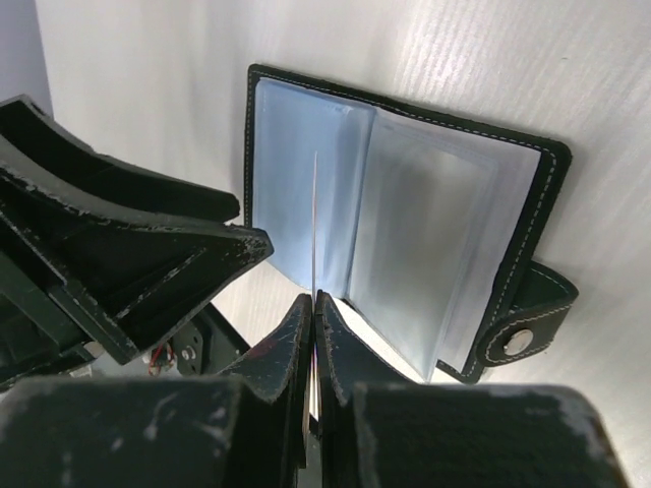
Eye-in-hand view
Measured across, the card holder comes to 99 millimetres.
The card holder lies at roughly 148 millimetres from the camera.
